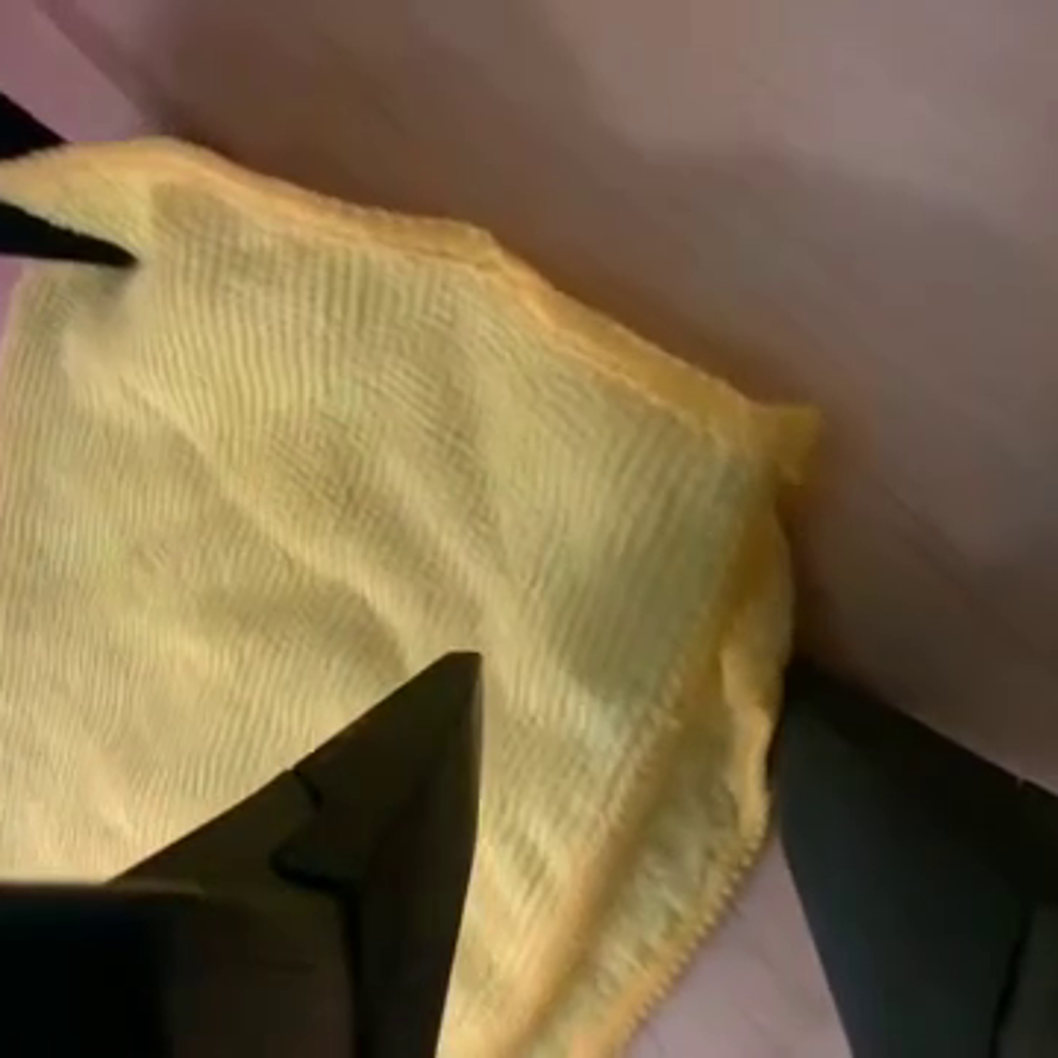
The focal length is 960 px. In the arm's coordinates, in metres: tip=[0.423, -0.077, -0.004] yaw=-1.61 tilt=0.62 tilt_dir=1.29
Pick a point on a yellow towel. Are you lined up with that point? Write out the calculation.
Yellow towel: pixel (351, 465)
Where the gripper would land, going straight down: (645, 704)
Error right in the picture ≈ -0.042 m
Error up in the picture ≈ 0.025 m
Picture right, in the arm's axes = (cos(yaw), sin(yaw)) = (cos(-1.61), sin(-1.61)) = (-0.039, -0.999)
Picture up, in the arm's axes = (-sin(yaw), cos(yaw)) = (0.999, -0.039)
Move = error right · picture right + error up · picture up = -0.042 · (-0.039, -0.999) + 0.025 · (0.999, -0.039) = (0.027, 0.041) m
Target = tip + move = (0.423, -0.077) + (0.027, 0.041) = (0.450, -0.036) m
Distance to move = √(0.027² + 0.041²) = 0.049 m
Lined up (within 0.02 m)? 0.049 ≥ 0.02, so no
